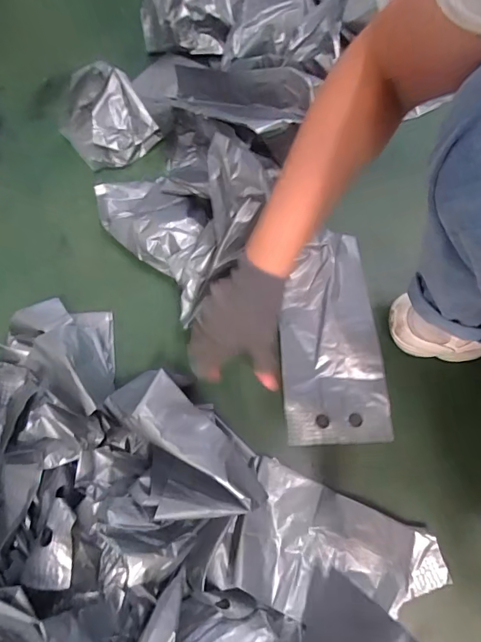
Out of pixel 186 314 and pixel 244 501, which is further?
pixel 186 314

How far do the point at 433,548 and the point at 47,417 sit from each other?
48.4cm

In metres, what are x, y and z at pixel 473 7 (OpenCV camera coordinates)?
(0.119, -0.161, 0.212)

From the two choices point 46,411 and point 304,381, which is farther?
point 304,381

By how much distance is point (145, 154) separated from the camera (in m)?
0.682

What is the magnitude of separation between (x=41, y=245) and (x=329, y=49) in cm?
51.2

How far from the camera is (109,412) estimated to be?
1.642ft

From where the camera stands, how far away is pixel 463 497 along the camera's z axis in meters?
0.518

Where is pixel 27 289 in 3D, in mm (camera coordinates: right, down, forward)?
(-326, -48, 632)

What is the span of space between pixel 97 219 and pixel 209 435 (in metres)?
0.365

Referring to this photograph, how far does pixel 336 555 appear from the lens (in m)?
0.485

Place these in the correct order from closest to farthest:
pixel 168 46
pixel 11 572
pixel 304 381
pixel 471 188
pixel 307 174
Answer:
pixel 471 188 → pixel 307 174 → pixel 11 572 → pixel 304 381 → pixel 168 46

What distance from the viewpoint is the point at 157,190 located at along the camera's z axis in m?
0.636

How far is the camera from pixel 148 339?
0.583m

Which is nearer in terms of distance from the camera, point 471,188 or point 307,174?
point 471,188

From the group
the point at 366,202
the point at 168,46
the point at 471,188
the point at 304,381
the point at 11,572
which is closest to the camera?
the point at 471,188

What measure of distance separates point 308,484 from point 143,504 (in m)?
0.210

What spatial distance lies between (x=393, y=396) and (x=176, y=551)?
1.105ft

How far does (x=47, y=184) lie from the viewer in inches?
26.04

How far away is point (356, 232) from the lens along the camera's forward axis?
66.5 centimetres

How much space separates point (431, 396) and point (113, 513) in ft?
1.385

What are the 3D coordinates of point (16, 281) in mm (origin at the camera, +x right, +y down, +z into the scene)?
(-343, -61, 634)

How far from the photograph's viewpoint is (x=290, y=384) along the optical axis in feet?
1.849
